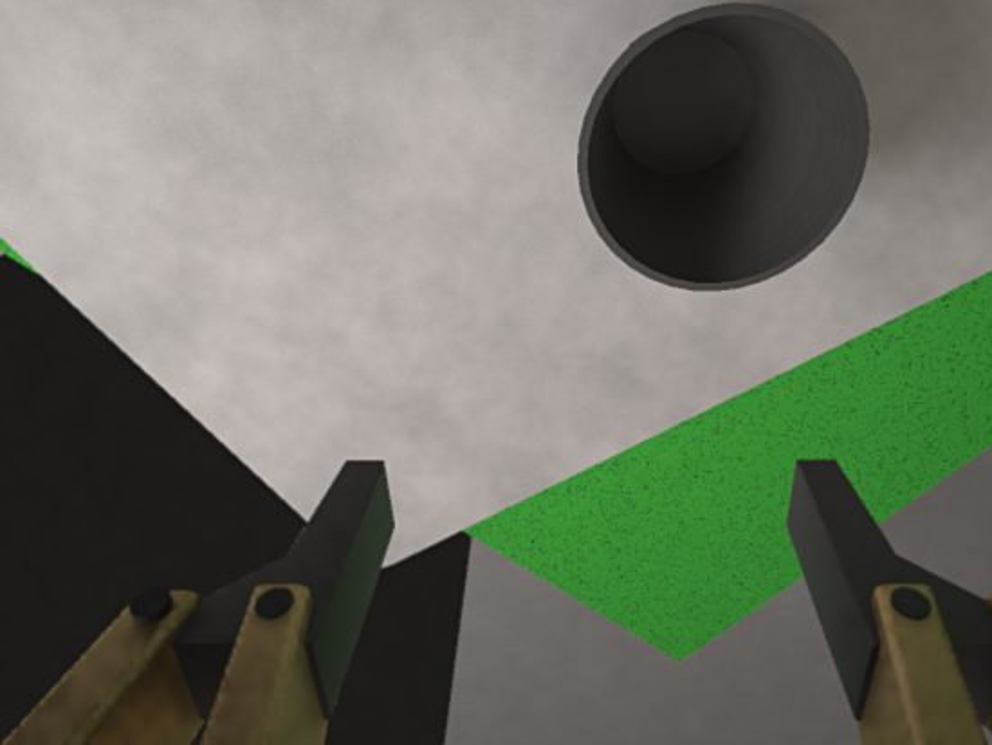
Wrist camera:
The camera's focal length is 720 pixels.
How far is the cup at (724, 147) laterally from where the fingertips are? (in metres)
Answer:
0.06 m right
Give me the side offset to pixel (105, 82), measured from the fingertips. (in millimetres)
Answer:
185 mm left
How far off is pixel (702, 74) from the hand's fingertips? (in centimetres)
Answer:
20 cm
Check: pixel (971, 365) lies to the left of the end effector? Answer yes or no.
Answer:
no
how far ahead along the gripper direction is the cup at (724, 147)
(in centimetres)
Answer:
20 cm
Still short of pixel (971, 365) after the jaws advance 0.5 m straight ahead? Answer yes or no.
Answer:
no
